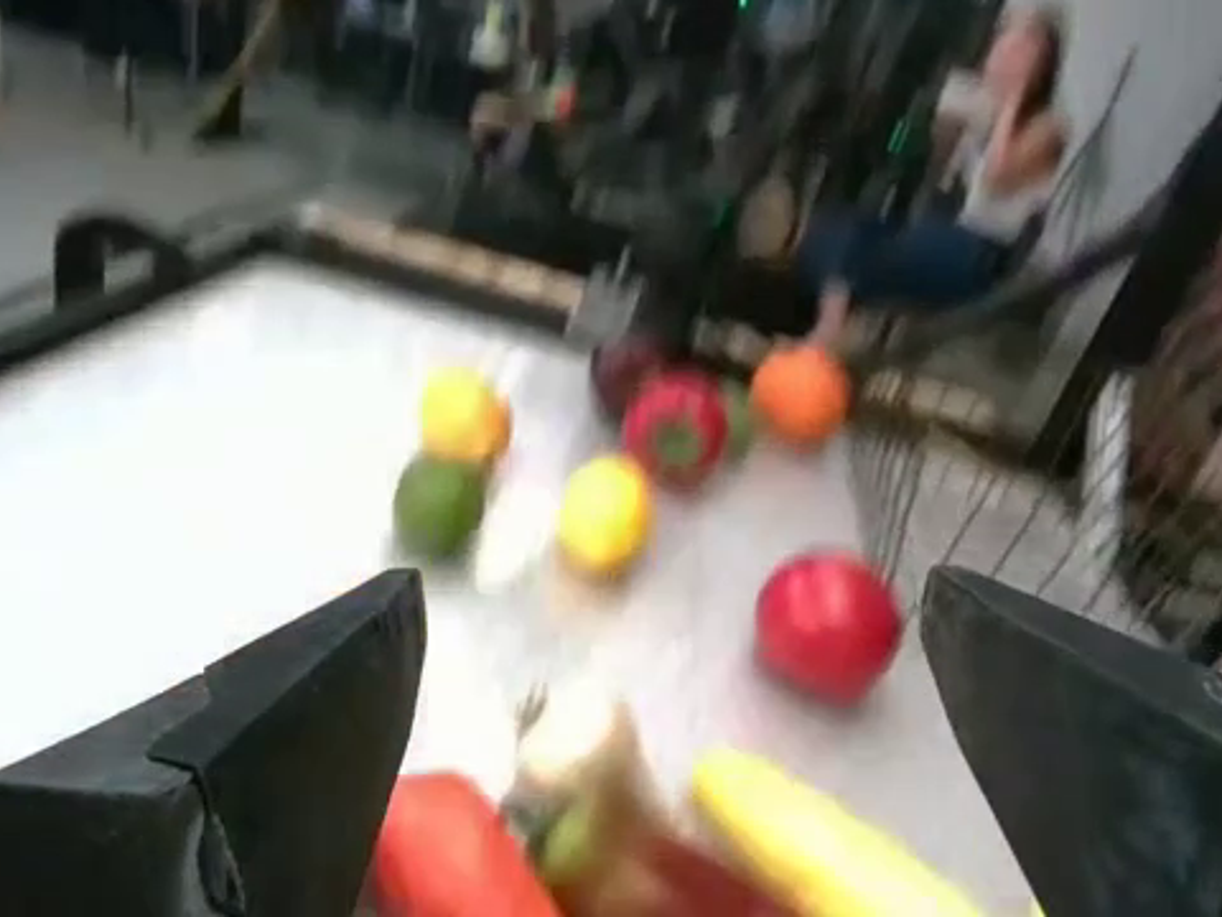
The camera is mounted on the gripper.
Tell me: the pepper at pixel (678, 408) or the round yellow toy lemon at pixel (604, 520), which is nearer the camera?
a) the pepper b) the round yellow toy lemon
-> b
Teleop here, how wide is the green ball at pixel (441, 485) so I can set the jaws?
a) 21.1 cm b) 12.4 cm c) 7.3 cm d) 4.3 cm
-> d
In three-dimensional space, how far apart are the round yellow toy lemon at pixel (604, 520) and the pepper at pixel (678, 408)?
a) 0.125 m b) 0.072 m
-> a
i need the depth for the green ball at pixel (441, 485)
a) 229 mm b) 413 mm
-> b
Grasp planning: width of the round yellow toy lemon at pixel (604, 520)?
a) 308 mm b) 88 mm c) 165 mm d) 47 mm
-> d
